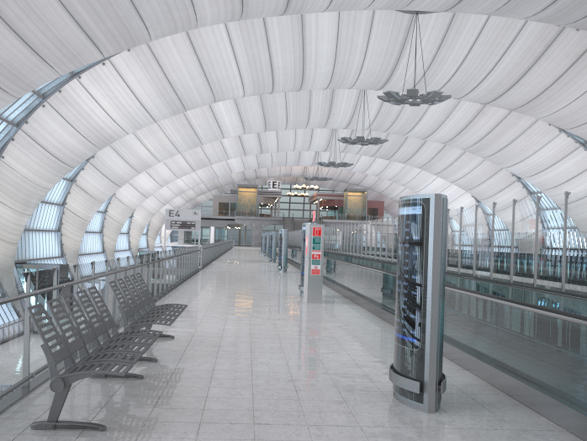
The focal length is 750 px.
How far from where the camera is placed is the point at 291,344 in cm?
1023

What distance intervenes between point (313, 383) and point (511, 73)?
138ft

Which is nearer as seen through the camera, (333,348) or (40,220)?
(333,348)

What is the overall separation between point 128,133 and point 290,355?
139 ft

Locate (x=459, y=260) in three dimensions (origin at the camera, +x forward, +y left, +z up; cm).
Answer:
(1475, -327, -79)

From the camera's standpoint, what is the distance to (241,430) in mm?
5570

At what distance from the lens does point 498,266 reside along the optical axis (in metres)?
12.5

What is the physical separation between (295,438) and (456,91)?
46.9 metres

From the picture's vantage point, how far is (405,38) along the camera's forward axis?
43.7m

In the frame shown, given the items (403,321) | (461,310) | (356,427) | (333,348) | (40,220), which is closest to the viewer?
(356,427)

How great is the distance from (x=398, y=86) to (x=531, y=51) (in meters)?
9.22

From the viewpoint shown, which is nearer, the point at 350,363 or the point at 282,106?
the point at 350,363

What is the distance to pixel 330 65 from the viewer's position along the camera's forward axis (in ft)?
151

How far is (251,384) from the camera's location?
7.36 meters

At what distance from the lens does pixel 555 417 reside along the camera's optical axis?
618cm

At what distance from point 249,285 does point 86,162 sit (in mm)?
42521

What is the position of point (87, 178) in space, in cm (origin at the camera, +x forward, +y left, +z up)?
(6292, 1740, 352)

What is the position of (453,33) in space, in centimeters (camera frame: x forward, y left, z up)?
(4329, -923, 1078)

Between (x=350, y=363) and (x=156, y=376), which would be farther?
(x=350, y=363)

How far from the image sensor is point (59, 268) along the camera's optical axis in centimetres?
799

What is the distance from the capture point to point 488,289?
40.0ft

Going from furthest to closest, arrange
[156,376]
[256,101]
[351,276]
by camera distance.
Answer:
[256,101] → [351,276] → [156,376]

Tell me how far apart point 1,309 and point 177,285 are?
49.5ft
